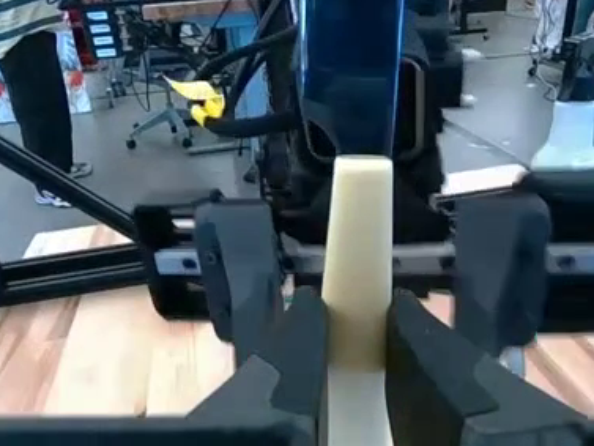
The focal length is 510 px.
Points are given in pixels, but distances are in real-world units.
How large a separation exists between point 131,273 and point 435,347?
567mm

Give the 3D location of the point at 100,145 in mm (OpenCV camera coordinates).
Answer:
(-1352, -531, 3552)

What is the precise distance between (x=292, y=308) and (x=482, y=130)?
328.7cm

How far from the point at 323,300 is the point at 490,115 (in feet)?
11.73

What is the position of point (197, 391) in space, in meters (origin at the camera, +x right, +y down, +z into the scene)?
(-0.086, 0.146, 0.444)

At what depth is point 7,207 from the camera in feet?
9.15

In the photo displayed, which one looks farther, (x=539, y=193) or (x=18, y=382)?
(x=18, y=382)

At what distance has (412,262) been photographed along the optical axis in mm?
190

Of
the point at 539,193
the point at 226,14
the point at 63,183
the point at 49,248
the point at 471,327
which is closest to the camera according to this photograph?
the point at 471,327

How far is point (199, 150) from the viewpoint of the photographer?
328.9 centimetres

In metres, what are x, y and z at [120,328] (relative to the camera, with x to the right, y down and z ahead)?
(-0.182, 0.109, 0.533)

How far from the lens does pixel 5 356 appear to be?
1.660 feet

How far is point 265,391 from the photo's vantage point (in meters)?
0.06

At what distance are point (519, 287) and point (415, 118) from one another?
0.227 feet

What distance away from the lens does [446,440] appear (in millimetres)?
66

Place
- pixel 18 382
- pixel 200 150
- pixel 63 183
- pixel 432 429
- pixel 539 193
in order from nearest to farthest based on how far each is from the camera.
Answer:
pixel 432 429 < pixel 539 193 < pixel 18 382 < pixel 63 183 < pixel 200 150

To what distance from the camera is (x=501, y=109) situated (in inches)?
137.02

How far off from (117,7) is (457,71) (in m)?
2.00

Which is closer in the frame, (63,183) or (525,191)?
(525,191)

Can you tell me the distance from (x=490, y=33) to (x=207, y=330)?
16.935ft

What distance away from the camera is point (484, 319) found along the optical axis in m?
0.15

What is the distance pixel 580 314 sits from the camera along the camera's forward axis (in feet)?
0.61

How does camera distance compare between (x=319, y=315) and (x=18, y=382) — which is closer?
(x=319, y=315)
